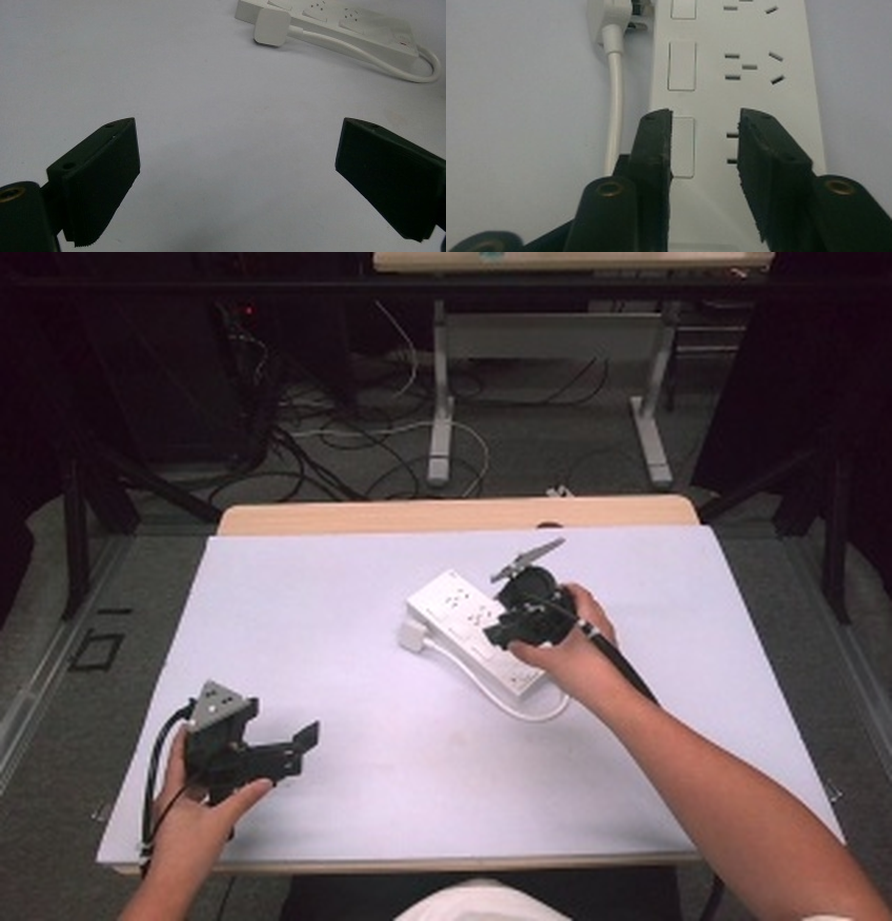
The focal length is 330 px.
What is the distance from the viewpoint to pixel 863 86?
0.191 metres

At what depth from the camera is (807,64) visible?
0.170 meters

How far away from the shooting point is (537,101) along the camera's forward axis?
0.639 ft

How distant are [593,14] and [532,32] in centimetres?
4.6

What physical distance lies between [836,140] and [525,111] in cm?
17.7

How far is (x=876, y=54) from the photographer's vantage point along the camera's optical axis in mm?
198

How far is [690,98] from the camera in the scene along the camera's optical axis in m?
0.165

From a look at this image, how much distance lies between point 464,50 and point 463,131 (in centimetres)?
5.5

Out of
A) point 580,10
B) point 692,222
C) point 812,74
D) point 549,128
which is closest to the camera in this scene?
point 692,222

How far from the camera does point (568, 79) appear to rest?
0.652 feet

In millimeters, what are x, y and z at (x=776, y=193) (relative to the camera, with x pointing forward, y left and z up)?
(75, -24, -15)

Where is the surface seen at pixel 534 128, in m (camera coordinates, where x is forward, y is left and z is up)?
(0.189, 0.076, -0.001)

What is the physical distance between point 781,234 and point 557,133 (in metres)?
0.144

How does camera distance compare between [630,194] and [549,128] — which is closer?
[630,194]

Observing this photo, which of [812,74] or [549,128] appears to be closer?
[812,74]

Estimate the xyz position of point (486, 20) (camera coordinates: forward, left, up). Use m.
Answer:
(0.215, 0.119, 0.069)

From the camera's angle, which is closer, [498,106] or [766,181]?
[766,181]

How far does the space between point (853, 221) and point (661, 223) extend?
0.039m

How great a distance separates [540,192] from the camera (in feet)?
0.581

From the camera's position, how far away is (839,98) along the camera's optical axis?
0.622 feet

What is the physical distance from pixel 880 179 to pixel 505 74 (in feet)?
0.727

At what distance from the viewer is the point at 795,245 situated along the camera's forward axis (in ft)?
0.251

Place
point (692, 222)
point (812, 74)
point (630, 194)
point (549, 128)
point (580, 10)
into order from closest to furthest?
point (630, 194) < point (692, 222) < point (812, 74) < point (549, 128) < point (580, 10)
